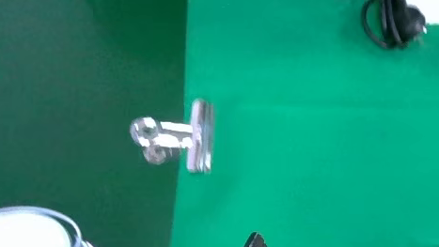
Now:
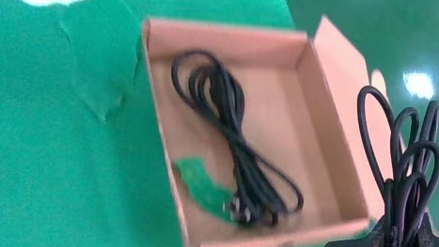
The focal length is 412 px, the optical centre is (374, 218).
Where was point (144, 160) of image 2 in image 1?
out of view
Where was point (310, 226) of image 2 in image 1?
out of view
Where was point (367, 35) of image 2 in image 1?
out of view
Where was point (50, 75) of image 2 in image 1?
out of view
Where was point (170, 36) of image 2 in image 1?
out of view
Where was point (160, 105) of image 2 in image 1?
out of view
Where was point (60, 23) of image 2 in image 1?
out of view
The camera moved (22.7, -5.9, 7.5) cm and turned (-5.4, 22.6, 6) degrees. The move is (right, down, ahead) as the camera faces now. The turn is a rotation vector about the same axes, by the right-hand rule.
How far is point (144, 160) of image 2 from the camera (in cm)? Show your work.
Same point in image 1: out of view, so can't triangulate
Estimated depth ≈ 39.3 cm
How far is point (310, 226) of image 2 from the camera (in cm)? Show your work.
Same point in image 1: out of view, so can't triangulate
Estimated depth ≈ 45.5 cm
